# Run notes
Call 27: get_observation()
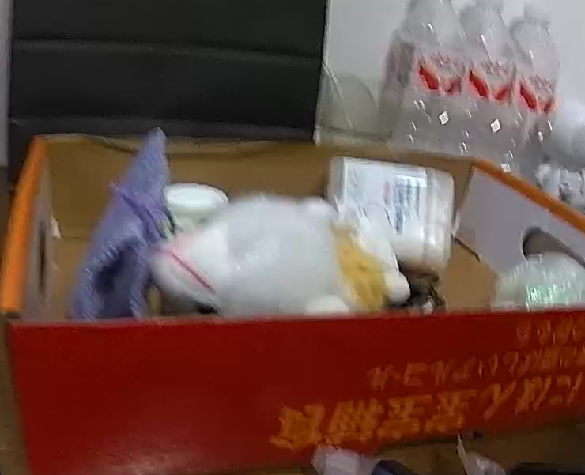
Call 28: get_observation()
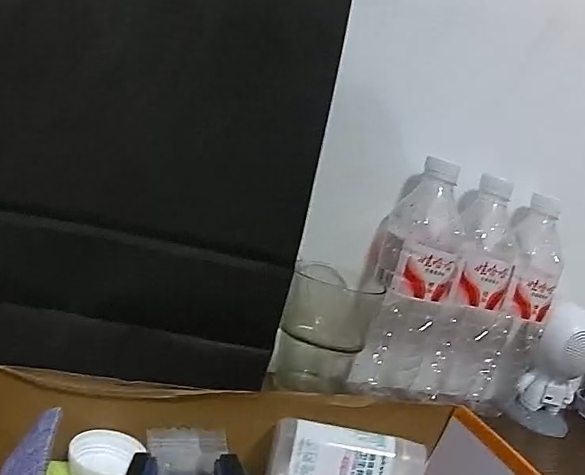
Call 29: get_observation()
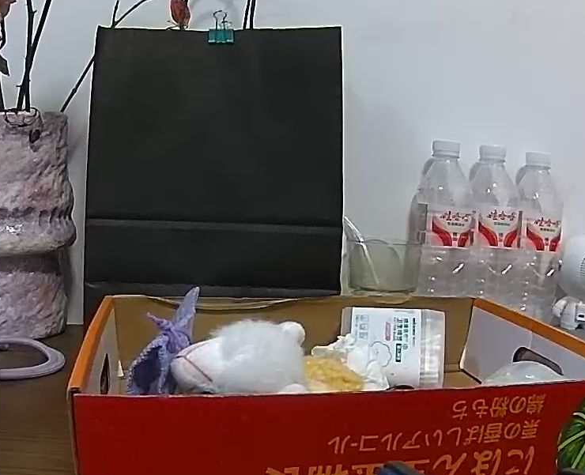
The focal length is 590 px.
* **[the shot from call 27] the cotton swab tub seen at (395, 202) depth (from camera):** 38.0 centimeters
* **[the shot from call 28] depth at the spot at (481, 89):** 53.8 centimeters
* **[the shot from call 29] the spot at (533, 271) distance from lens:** 68.0 centimeters
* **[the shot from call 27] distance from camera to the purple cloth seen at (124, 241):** 17.4 centimeters
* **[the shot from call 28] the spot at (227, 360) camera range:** 40.5 centimeters
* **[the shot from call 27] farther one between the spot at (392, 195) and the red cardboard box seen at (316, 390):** the spot at (392, 195)
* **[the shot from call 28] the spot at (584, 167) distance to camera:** 58.7 centimeters
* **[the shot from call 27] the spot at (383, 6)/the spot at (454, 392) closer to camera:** the spot at (454, 392)
